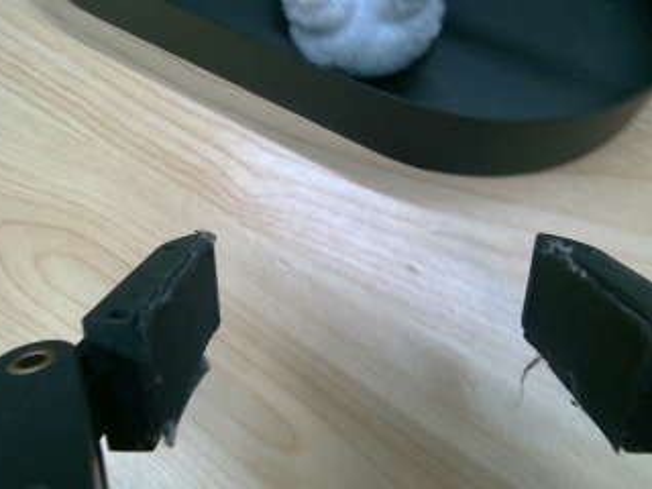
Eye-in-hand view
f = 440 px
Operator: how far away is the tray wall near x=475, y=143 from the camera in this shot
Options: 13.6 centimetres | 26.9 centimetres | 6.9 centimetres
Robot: 13.6 centimetres
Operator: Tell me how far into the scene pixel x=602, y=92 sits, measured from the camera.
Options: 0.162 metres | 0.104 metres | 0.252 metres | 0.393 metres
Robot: 0.162 metres
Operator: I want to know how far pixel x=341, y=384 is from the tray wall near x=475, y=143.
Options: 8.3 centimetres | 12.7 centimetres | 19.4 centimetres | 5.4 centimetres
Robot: 8.3 centimetres
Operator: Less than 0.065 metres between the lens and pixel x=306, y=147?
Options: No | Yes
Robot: No
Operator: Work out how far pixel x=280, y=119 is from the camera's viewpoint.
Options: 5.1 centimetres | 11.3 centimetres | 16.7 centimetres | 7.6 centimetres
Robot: 16.7 centimetres
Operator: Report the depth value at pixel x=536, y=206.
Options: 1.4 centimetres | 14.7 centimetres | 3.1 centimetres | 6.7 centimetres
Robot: 14.7 centimetres
